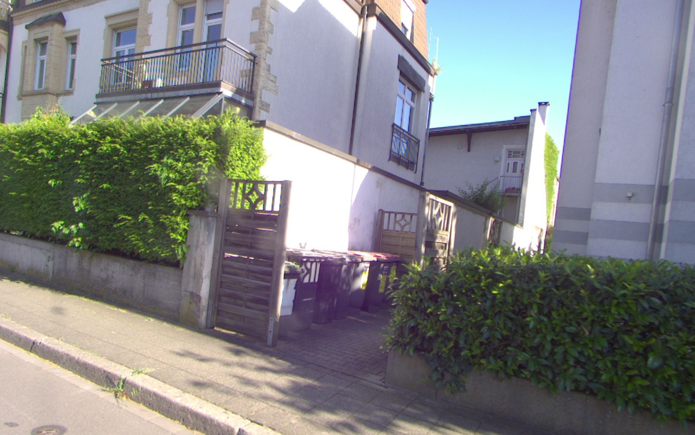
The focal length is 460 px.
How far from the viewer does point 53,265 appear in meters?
7.32

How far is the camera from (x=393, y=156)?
17467 millimetres

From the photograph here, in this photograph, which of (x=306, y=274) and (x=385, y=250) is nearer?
(x=306, y=274)

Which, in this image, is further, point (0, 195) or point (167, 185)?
point (0, 195)

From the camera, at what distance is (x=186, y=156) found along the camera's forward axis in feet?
18.9

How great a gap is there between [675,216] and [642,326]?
4.59 meters

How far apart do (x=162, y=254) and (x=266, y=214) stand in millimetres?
1668

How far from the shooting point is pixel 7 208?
7.98 meters

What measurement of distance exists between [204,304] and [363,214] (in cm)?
429

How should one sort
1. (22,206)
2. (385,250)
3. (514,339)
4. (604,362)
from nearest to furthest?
(604,362) < (514,339) < (22,206) < (385,250)

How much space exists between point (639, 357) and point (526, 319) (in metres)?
0.93

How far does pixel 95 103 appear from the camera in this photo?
1565 centimetres

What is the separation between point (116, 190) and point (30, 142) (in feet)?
8.64

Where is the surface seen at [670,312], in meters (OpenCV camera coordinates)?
(2.25, 0.64, 3.30)

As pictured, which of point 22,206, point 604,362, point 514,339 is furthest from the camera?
point 22,206

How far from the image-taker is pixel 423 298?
420 centimetres

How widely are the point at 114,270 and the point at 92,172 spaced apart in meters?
1.48

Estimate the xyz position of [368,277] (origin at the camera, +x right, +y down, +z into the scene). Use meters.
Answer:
(0.36, 1.02, 8.04)

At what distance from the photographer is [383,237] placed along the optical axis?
9554 mm

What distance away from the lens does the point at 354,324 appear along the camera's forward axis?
7155 mm

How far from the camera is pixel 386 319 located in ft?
26.3

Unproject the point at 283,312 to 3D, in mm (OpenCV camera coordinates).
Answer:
(-787, 1125, 5561)

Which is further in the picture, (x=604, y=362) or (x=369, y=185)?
(x=369, y=185)
